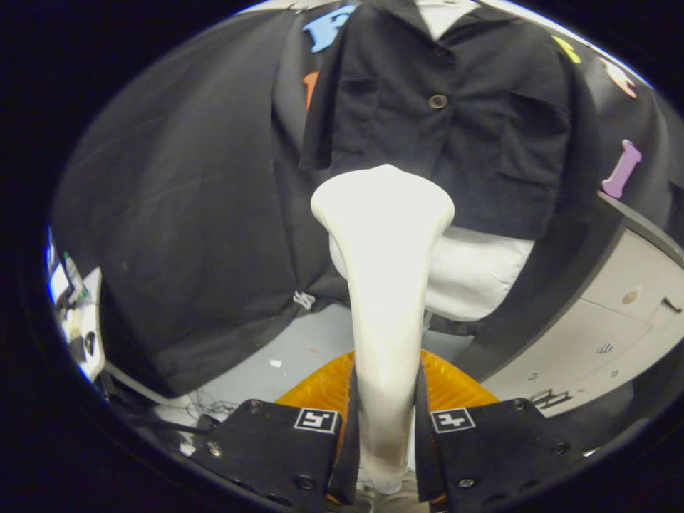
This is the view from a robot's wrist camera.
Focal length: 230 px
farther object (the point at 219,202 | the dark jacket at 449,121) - The point at 219,202.
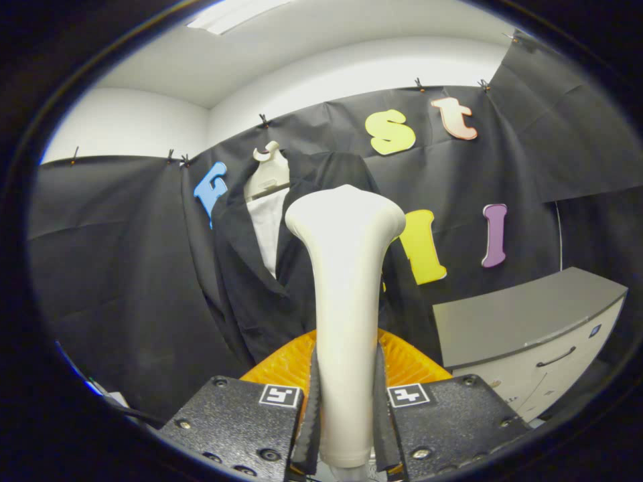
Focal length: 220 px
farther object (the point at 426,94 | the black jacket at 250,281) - The point at 426,94.
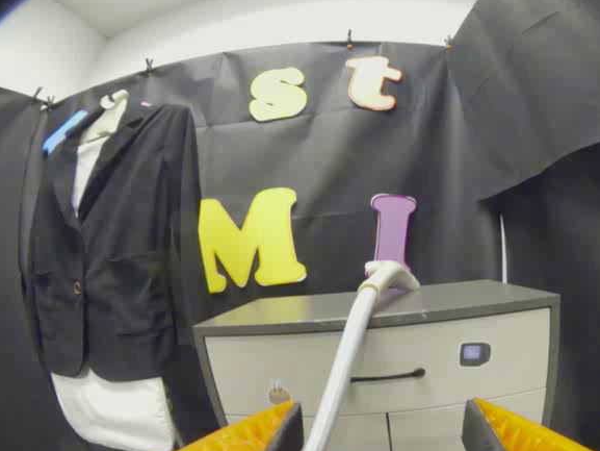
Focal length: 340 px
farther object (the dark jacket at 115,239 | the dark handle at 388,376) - The dark jacket.
